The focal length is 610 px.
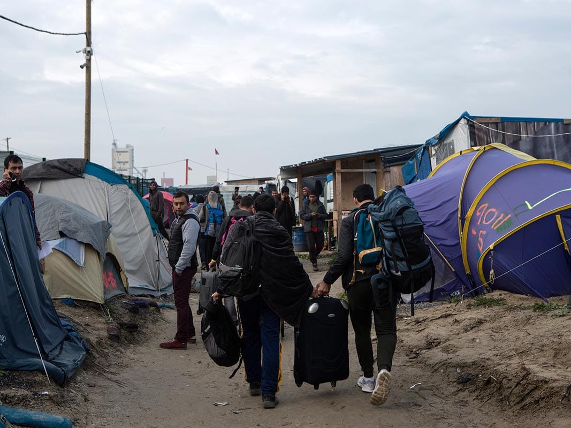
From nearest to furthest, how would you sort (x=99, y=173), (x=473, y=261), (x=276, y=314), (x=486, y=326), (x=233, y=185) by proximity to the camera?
(x=276, y=314)
(x=486, y=326)
(x=473, y=261)
(x=99, y=173)
(x=233, y=185)

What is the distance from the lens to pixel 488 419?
4987 millimetres

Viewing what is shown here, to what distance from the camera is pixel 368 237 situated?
552 cm

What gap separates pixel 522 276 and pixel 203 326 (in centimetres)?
467

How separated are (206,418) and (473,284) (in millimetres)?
5208

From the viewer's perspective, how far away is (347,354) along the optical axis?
5.64 meters

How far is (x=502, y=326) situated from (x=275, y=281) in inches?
121

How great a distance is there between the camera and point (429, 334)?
24.7 ft

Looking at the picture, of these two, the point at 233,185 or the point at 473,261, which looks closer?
the point at 473,261

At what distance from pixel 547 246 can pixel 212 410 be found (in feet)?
17.1

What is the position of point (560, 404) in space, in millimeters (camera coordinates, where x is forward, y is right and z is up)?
(4751, 2146, -1492)

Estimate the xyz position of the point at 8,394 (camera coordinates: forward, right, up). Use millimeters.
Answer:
(4578, -2096, -1366)

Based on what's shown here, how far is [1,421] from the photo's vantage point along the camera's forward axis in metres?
3.94

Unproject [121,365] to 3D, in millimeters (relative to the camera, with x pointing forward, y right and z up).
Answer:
(6914, -1869, -1732)

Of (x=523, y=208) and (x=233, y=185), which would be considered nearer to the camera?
(x=523, y=208)

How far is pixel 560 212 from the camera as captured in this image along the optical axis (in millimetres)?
8155

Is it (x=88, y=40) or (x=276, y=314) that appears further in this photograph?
(x=88, y=40)

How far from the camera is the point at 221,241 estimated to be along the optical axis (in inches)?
279

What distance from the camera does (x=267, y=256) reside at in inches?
214

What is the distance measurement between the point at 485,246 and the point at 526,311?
1.51 metres

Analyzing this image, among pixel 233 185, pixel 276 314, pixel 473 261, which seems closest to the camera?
pixel 276 314

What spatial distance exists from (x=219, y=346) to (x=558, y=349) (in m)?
3.19

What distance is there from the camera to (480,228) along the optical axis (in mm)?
8832
